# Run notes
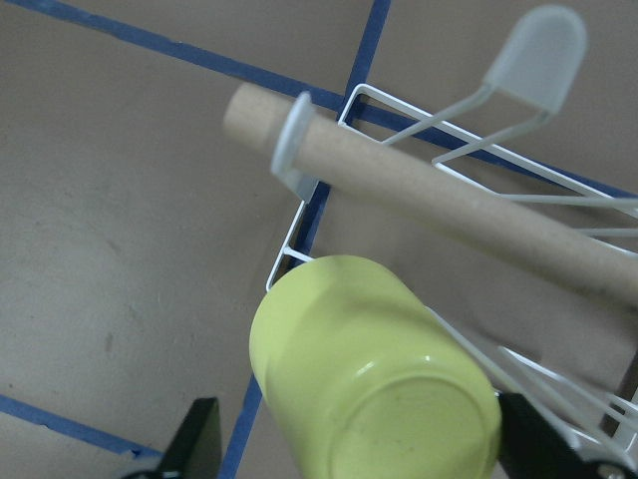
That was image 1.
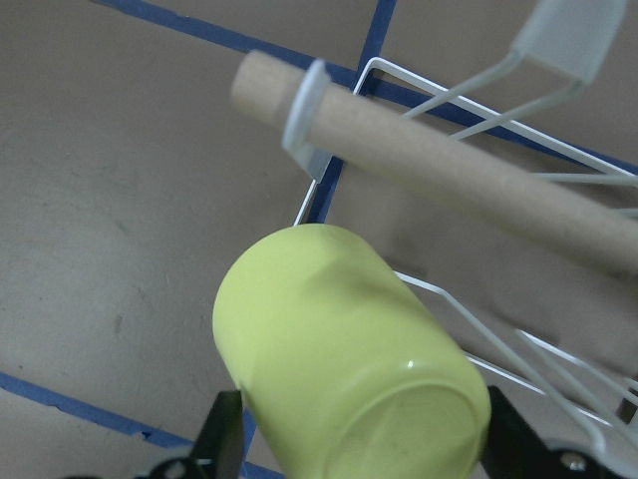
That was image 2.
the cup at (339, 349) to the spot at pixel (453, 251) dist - 17cm
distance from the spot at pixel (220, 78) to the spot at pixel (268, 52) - 3cm
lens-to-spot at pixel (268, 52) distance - 27cm
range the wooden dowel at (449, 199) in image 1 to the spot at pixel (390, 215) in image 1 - 17cm
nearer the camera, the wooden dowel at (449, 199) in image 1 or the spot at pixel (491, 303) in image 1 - the wooden dowel at (449, 199) in image 1
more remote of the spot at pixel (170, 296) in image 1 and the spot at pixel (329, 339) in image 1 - the spot at pixel (170, 296) in image 1
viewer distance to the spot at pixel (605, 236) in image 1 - 27cm
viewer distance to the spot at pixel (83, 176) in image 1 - 28cm
